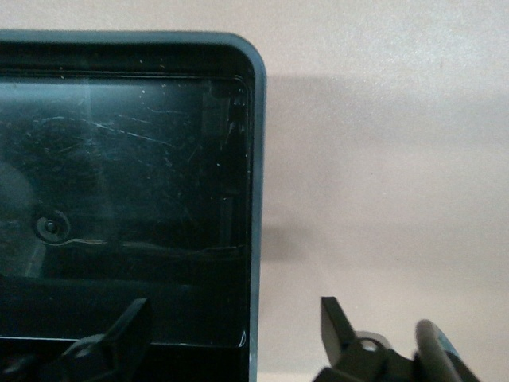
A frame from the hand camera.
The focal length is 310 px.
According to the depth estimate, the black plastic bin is 19.6 cm from the camera.
